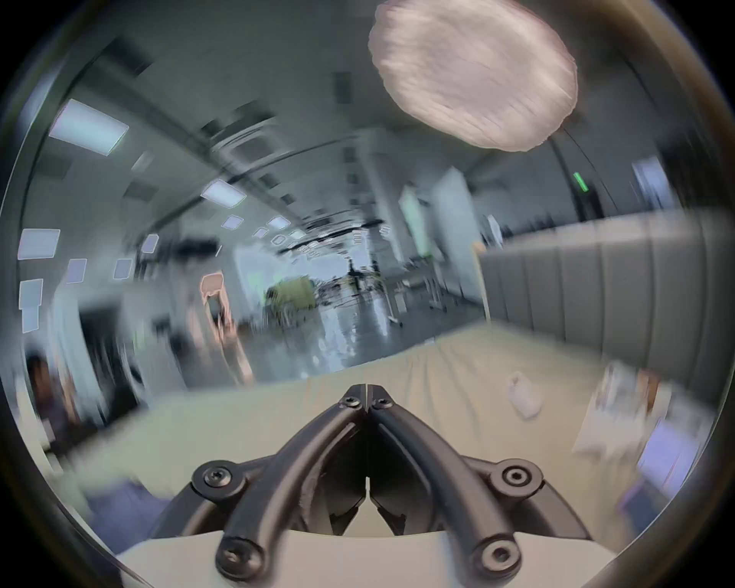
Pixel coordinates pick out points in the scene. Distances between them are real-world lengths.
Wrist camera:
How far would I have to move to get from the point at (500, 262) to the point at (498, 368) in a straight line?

42.6 cm.

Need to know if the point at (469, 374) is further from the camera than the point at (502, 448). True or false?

True.

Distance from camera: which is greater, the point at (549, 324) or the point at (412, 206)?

The point at (412, 206).

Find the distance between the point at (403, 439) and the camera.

6.8 cm.

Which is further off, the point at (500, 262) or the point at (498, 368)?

The point at (500, 262).

